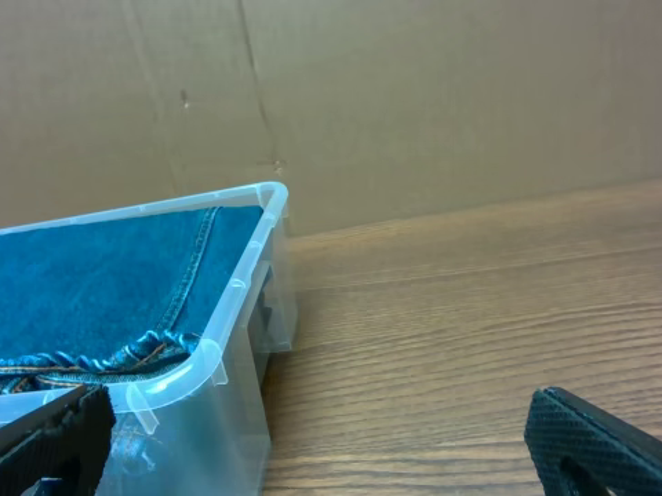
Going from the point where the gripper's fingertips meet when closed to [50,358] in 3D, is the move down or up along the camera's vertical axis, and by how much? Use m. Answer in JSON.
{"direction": "down", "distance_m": 0.028}

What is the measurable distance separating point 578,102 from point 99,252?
57.3 cm

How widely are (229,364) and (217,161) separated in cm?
42.5

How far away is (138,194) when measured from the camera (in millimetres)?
634

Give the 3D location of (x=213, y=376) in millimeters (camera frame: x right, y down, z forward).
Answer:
(-56, 61, 212)

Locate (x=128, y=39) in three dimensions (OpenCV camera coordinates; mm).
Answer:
(-252, -261, 546)

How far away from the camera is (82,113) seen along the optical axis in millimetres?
586

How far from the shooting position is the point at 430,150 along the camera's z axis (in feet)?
1.957

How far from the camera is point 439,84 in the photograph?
1.841 ft

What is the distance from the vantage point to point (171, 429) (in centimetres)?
21.1

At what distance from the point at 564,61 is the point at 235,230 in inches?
18.03

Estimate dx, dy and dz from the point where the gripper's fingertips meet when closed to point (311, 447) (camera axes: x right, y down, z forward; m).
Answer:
(-0.011, 0.105, 0.219)

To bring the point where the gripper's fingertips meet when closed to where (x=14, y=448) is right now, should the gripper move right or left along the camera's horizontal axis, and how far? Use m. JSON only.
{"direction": "left", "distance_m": 0.045}

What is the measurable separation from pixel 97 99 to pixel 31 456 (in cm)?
61.6

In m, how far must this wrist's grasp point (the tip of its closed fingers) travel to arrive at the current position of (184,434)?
0.153

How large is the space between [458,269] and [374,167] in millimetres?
196

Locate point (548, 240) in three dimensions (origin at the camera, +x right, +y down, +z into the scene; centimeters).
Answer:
(24.2, -0.9, 50.4)

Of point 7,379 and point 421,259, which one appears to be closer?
point 7,379

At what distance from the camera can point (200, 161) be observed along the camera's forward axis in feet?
2.007

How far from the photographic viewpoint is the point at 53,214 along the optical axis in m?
0.651

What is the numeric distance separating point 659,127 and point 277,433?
0.595 metres

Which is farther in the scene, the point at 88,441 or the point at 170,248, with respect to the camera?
the point at 170,248

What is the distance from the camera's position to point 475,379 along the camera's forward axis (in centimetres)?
34.3

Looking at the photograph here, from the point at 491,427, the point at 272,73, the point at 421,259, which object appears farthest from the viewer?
the point at 272,73

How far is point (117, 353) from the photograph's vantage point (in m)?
0.243

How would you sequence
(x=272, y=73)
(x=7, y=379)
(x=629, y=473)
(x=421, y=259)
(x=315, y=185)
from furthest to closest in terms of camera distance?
1. (x=315, y=185)
2. (x=272, y=73)
3. (x=421, y=259)
4. (x=7, y=379)
5. (x=629, y=473)

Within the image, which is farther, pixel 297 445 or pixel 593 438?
pixel 297 445
